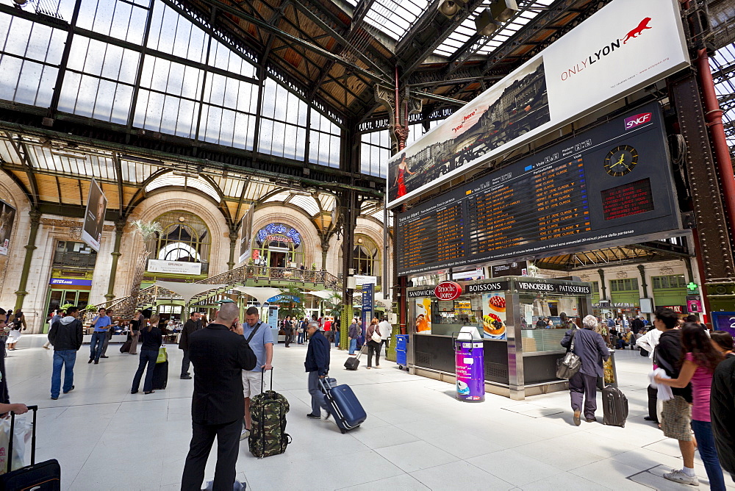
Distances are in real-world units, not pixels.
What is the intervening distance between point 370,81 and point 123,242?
20.2 metres

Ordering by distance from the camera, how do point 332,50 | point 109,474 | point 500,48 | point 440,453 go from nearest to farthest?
point 109,474, point 440,453, point 500,48, point 332,50

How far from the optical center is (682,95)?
495cm

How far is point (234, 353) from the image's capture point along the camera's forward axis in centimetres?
281

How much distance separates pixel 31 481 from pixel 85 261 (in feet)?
89.9

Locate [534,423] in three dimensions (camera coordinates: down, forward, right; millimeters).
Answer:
(2715, 5352, 2547)

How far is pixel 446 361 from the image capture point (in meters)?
9.07

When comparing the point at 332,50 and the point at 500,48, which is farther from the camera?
the point at 332,50

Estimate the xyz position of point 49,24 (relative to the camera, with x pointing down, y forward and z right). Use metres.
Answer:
(-8.73, 13.88, -12.56)

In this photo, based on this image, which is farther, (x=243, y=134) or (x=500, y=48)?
(x=243, y=134)

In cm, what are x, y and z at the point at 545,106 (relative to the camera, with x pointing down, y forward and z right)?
(-260, 655, 331)

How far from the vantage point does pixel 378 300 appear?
20.0 meters

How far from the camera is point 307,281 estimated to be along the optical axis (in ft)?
81.6

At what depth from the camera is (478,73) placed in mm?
13461

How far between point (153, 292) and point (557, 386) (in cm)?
2287

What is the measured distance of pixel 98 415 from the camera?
5363 millimetres

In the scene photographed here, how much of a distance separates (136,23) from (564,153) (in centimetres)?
1801

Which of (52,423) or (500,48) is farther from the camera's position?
(500,48)

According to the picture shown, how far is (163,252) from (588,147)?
1099 inches

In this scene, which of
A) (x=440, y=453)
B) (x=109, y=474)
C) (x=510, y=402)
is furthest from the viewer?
(x=510, y=402)

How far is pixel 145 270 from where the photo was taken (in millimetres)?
23609

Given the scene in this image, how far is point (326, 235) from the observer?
29656 millimetres

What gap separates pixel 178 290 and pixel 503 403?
17389 mm
